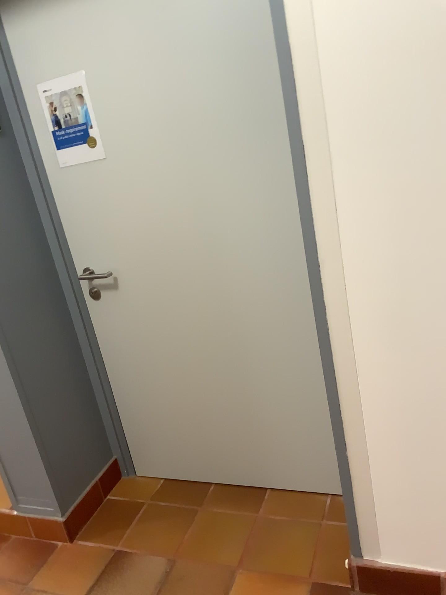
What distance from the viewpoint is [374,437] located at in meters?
1.36

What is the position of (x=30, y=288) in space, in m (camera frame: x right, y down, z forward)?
(-0.73, -0.01, 1.89)

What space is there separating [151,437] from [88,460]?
28cm

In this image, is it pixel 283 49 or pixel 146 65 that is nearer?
pixel 283 49

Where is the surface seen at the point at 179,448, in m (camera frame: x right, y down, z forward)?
(-0.19, 0.69, 2.17)

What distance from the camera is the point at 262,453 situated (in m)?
2.01

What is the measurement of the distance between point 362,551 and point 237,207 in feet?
3.82

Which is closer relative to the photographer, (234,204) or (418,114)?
(418,114)

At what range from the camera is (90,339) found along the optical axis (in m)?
2.12

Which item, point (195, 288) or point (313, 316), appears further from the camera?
point (195, 288)

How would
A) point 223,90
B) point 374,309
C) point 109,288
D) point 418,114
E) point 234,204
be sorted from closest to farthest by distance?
point 418,114 → point 374,309 → point 223,90 → point 234,204 → point 109,288

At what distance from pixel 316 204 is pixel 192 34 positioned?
2.45 feet

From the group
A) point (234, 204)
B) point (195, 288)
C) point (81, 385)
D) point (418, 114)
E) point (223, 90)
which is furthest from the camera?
point (81, 385)

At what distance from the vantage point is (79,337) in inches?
83.5

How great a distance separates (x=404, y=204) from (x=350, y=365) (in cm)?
44

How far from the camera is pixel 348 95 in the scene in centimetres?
109

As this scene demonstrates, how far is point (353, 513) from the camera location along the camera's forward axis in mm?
1494

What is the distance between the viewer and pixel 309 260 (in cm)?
123

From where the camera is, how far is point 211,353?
76.1 inches

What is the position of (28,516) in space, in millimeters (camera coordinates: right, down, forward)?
(-804, 932, 2051)

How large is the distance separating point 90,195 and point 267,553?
1.45 m

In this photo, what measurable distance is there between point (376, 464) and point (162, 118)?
50.0 inches

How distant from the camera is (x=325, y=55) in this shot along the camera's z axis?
1.08 m
